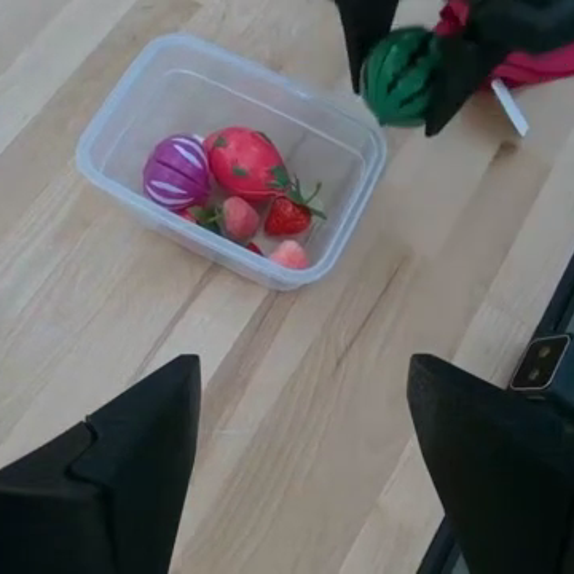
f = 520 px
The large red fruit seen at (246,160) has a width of 0.047 metres.
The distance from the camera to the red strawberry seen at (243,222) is 0.370 metres.
